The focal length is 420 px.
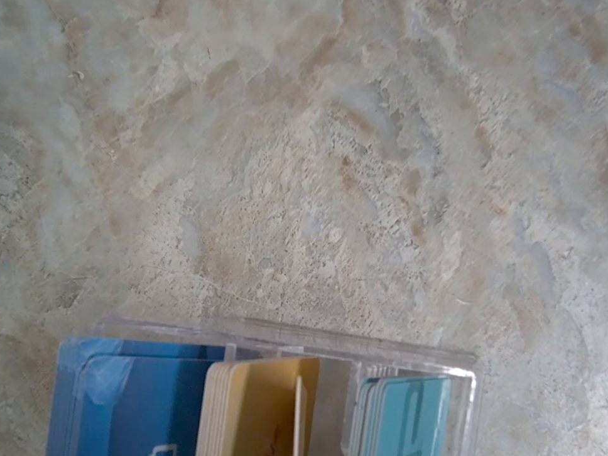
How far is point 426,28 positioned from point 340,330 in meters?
0.113

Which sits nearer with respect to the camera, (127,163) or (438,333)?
(438,333)

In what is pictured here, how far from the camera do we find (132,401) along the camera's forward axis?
98 mm

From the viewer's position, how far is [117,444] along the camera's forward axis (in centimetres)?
9.4

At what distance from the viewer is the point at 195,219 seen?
17.1 cm

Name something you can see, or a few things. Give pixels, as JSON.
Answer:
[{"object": "credit card", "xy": [298, 450]}]

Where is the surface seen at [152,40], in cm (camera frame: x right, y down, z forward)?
(-6.2, -6.9, 18.5)

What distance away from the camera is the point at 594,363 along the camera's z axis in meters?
0.152

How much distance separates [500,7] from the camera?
177 millimetres

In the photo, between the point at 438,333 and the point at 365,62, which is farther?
the point at 365,62

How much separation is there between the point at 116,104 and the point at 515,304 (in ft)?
0.573

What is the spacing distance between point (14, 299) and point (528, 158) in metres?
0.212

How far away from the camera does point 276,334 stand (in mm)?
161

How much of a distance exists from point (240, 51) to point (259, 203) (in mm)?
58

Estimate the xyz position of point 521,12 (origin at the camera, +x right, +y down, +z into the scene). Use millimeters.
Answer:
(81, -73, 177)

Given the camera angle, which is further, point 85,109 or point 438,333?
point 85,109

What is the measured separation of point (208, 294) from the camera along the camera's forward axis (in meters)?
0.165

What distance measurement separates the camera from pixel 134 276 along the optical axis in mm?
169
